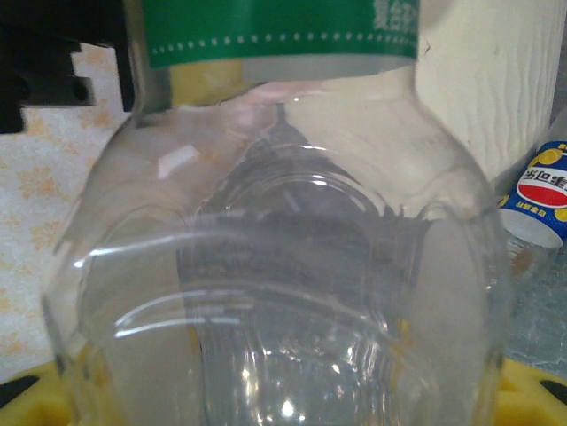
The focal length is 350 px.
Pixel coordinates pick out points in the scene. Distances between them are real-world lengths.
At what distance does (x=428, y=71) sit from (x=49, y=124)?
21.52 inches

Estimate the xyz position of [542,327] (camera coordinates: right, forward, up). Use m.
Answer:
(0.219, 0.294, -0.100)

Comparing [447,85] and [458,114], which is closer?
[447,85]

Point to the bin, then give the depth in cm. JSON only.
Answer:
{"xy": [478, 80], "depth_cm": 22.8}

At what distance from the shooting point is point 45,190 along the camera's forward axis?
0.553 metres

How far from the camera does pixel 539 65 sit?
0.806ft

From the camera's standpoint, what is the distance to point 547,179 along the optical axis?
0.291 m

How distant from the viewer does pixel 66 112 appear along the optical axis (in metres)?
0.529

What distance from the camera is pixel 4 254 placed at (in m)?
0.553

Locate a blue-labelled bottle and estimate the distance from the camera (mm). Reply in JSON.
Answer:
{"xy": [542, 191], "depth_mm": 290}

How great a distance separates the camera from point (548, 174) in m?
0.292

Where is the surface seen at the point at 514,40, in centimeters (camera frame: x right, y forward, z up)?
(14.1, 21.3, 10.5)

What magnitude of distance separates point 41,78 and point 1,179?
0.548 m

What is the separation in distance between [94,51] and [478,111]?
21.11 inches

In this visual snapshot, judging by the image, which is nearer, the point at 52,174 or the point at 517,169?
the point at 517,169

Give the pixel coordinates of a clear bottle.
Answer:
(283, 266)

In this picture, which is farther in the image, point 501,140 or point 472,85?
point 501,140

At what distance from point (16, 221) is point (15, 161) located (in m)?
0.098

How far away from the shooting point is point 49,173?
547 millimetres

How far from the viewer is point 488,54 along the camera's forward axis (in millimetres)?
214
